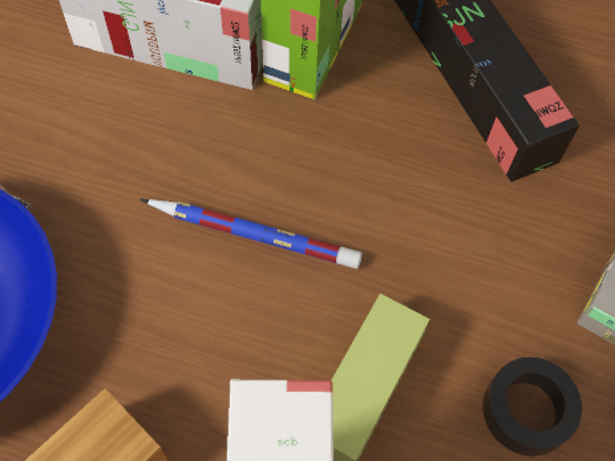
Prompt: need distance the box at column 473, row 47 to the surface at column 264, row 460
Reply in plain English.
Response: The distance from the box at column 473, row 47 to the surface at column 264, row 460 is 0.337 m.

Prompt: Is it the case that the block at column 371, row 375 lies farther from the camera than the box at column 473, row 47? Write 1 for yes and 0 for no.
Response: 0

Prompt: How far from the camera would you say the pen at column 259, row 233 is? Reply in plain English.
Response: The pen at column 259, row 233 appears at a camera distance of 0.521 m.

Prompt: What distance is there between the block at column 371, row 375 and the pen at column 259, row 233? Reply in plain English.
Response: The 3D distance between the block at column 371, row 375 and the pen at column 259, row 233 comes to 0.116 m.

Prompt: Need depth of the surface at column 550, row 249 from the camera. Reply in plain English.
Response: The surface at column 550, row 249 has a depth from the camera of 0.532 m.

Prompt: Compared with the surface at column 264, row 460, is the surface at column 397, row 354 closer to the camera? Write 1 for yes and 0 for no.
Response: 0

